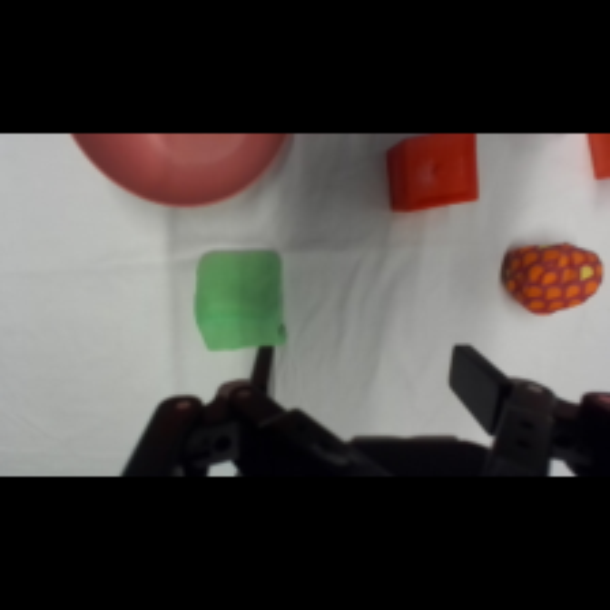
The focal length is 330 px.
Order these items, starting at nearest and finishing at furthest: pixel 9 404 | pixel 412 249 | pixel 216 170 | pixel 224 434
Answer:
pixel 224 434 → pixel 216 170 → pixel 412 249 → pixel 9 404

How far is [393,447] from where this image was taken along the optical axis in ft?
0.28

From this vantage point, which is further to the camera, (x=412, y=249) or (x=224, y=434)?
(x=412, y=249)

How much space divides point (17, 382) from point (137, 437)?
0.456 feet

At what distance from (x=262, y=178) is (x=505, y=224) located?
23.7cm

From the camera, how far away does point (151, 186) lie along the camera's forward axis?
0.27 m

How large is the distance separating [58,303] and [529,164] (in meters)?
0.48

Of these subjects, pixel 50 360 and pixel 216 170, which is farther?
pixel 50 360

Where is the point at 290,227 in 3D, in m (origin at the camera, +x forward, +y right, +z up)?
(0.318, -0.016, 0.079)

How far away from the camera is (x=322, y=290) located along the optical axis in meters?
0.33

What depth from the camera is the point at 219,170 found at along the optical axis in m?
0.30

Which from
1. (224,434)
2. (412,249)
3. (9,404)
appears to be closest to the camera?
(224,434)

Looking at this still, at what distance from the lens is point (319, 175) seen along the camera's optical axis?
1.005 feet

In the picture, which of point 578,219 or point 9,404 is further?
point 9,404

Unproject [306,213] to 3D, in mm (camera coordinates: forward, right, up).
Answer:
(315, 0, 91)

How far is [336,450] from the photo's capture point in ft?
0.25

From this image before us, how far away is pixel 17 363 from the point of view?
1.153 feet

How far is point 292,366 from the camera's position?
1.161ft

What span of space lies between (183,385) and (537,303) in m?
0.36

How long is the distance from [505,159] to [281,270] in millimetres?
232

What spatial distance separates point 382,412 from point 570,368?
208 millimetres

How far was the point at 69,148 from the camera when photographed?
298 millimetres

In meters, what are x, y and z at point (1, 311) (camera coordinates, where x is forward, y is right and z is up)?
(0.337, -0.312, -0.003)
